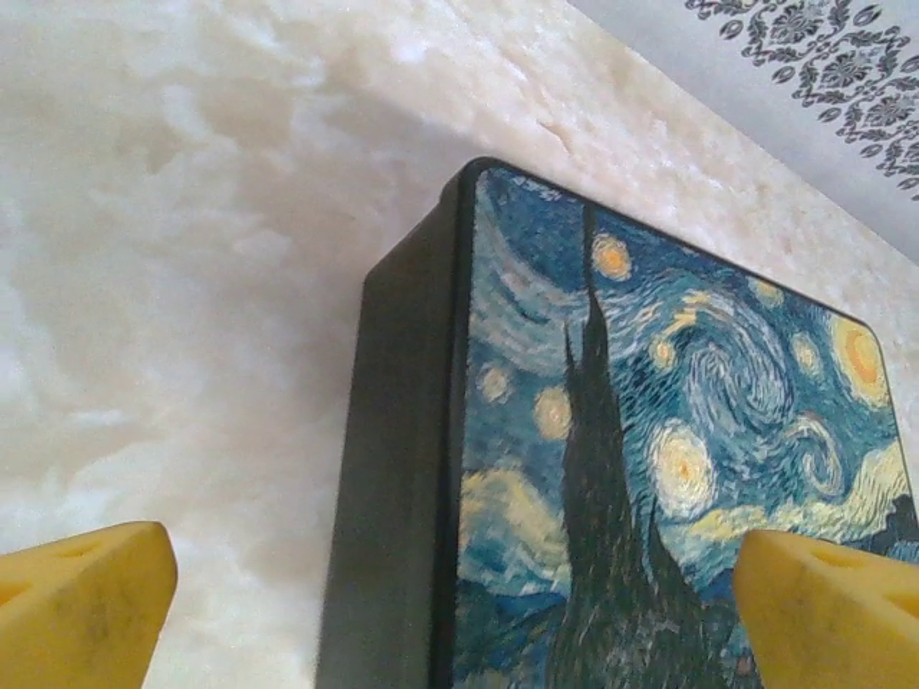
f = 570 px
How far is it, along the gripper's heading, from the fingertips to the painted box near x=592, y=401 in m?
0.078 meters
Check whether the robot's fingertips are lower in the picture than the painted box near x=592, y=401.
yes
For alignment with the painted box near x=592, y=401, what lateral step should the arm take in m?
right 0.042 meters
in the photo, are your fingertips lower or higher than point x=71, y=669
higher
